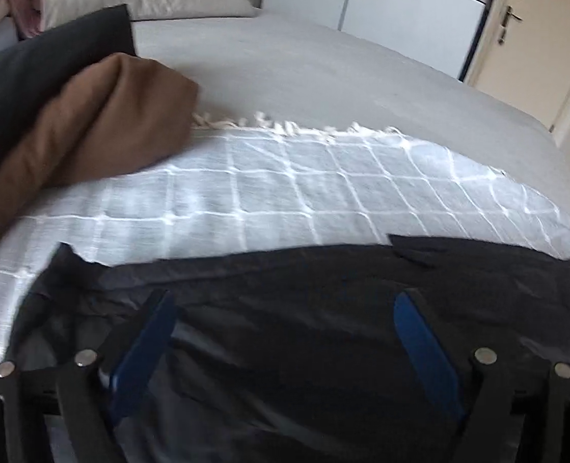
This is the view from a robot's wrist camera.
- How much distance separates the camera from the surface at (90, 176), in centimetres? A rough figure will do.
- 27 centimetres
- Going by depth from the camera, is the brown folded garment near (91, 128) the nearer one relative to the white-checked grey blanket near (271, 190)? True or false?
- true
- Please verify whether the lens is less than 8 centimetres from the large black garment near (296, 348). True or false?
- false
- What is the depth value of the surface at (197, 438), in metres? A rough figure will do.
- 0.14 metres
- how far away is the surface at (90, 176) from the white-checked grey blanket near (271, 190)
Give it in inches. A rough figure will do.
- 8 inches
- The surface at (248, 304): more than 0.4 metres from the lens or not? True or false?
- false
